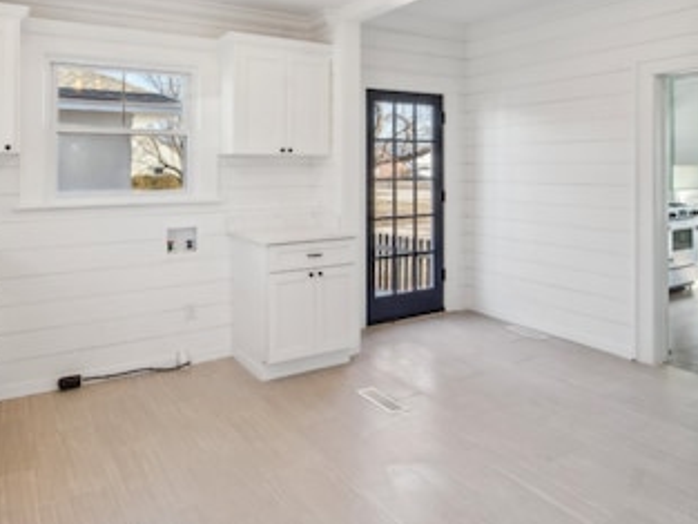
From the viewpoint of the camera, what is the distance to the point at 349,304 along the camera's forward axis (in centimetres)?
396

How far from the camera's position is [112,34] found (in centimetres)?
327

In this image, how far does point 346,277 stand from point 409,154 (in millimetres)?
1703

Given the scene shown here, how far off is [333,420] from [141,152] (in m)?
2.22

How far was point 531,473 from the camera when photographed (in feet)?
8.96

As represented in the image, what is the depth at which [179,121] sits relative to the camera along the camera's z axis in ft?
12.2

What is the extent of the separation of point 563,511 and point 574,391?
134cm

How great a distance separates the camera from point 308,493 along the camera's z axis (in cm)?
250

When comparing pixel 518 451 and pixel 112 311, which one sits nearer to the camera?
pixel 518 451

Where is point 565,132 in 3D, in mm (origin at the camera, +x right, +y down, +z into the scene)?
(1757, -1104, 4446)

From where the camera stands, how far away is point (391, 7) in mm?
3561

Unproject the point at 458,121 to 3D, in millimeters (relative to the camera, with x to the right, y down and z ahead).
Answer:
(1061, -1440, 5269)

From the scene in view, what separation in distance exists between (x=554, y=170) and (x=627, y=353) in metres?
1.52

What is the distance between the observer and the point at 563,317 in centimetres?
471

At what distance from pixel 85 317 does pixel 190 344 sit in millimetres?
767

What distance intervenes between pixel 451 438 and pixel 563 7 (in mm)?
3474

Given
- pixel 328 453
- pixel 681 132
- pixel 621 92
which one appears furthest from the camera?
pixel 681 132

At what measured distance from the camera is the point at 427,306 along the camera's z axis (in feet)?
17.5

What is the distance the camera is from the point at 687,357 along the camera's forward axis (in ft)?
14.3

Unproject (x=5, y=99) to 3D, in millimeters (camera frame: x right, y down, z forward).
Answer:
(-1994, -947, 2808)

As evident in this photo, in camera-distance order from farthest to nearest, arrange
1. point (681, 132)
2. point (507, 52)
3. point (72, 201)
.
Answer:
1. point (681, 132)
2. point (507, 52)
3. point (72, 201)

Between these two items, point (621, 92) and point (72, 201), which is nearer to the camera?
point (72, 201)

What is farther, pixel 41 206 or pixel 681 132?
pixel 681 132
